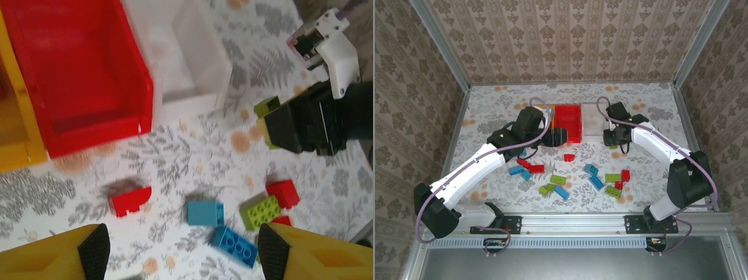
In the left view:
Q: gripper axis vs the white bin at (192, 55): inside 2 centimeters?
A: No.
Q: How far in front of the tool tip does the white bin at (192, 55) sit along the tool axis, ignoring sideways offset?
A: 33.4 centimeters.
